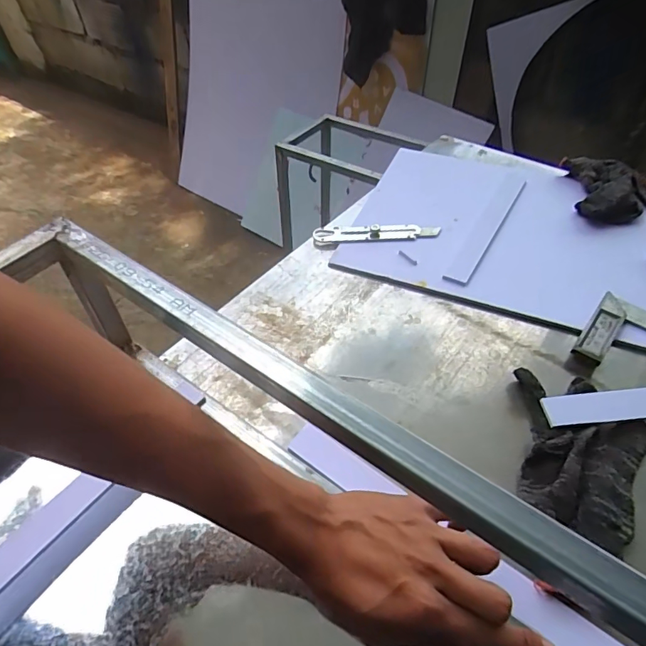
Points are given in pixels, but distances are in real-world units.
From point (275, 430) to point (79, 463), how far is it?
18.6 cm

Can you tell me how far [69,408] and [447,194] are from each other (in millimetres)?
534

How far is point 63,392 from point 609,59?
1.24 meters

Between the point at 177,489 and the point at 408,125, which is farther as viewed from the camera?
the point at 408,125

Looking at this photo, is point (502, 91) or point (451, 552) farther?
point (502, 91)

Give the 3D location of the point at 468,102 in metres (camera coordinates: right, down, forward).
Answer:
(0.395, -0.599, 1.257)

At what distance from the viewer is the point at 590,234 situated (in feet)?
1.84

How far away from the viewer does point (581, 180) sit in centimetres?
61.2

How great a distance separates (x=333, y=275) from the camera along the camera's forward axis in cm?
54.0

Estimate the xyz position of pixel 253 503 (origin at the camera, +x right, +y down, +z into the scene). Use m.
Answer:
(-0.041, 0.108, 0.276)

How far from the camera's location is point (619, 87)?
102.1cm

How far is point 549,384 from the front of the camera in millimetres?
428

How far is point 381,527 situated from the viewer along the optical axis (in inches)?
11.84

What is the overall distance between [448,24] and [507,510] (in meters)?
1.33

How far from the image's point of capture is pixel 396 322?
488 millimetres

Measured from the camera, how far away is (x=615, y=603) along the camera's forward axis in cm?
18.8

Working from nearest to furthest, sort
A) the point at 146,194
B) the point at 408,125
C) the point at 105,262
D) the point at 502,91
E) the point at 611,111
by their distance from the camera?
the point at 105,262 → the point at 611,111 → the point at 502,91 → the point at 408,125 → the point at 146,194

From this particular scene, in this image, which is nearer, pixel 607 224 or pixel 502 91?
pixel 607 224

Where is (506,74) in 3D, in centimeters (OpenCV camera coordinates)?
(46.1, -62.3, 116.2)

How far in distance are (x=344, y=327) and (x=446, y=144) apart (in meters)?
0.41

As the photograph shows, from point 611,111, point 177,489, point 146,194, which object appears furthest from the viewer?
point 146,194

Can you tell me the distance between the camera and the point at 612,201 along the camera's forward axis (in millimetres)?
574

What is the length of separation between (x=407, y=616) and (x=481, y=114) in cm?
128.5
